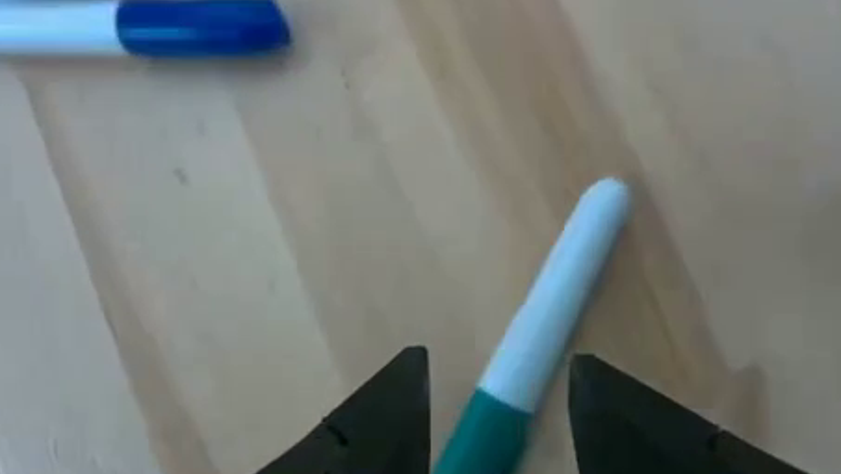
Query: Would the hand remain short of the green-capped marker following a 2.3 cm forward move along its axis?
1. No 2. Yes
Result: 1
